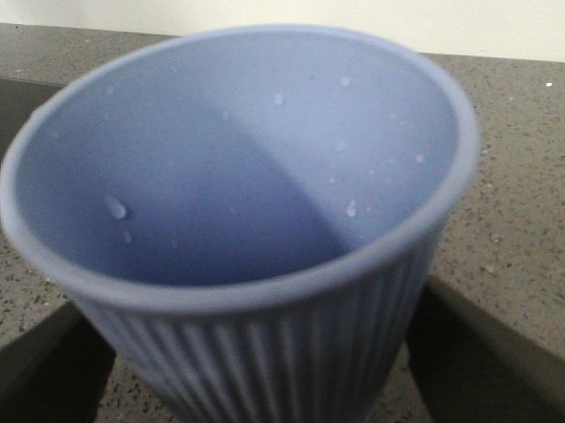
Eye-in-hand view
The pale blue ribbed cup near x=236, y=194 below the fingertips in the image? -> No.
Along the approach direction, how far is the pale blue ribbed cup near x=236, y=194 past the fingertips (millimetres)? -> 19 mm.
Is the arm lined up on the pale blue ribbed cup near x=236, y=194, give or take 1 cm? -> No.
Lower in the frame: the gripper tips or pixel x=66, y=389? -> Pixel x=66, y=389.
